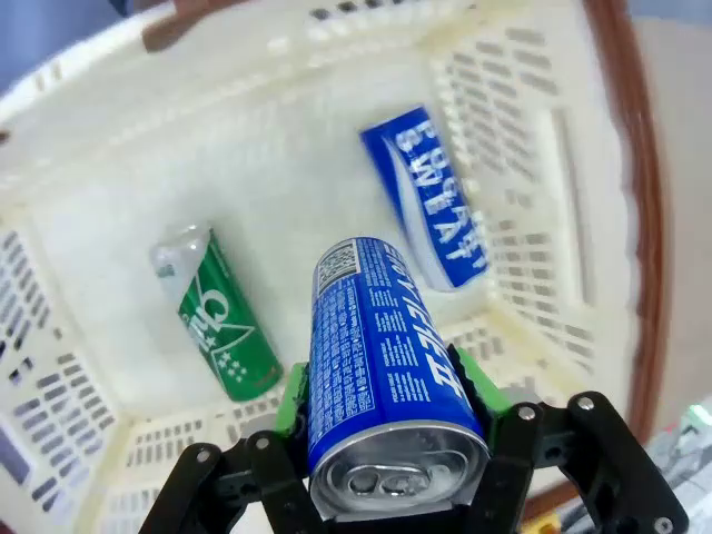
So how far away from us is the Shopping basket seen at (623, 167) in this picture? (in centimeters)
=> 12.4 centimeters
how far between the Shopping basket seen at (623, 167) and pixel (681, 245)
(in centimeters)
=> 38.2 centimeters
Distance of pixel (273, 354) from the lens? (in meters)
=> 0.308 meters
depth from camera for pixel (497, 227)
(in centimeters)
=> 27.6 centimeters
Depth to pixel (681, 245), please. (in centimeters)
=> 37.2 centimeters
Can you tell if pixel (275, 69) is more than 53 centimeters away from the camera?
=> no
